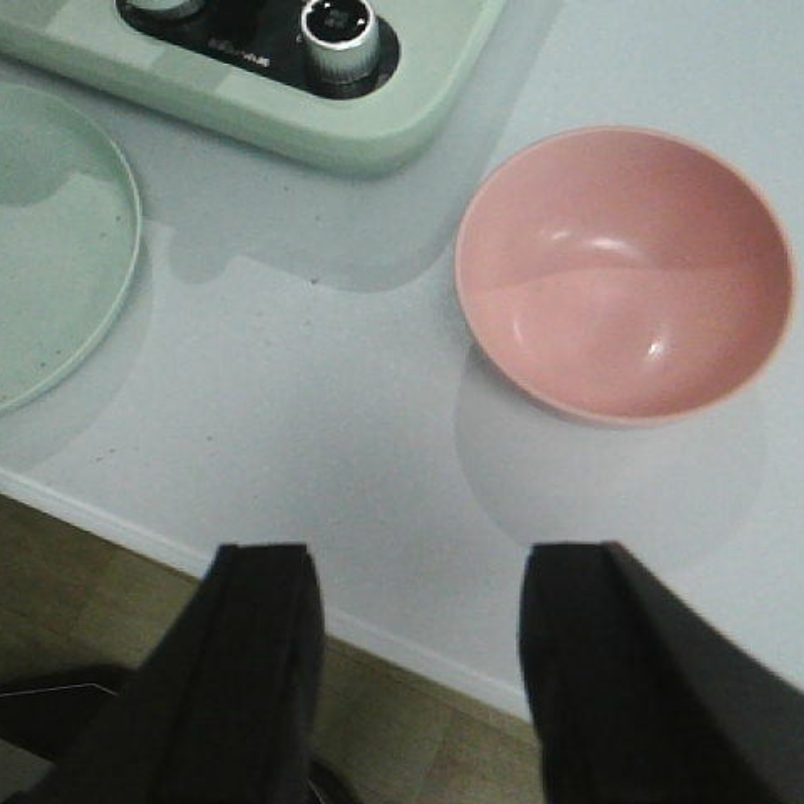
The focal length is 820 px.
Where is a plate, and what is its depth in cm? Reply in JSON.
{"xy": [7, 218], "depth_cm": 40.4}
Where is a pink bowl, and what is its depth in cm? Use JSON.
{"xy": [625, 268], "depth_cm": 37.2}
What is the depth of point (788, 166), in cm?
41.4
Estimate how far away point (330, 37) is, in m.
0.347
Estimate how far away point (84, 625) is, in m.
1.089
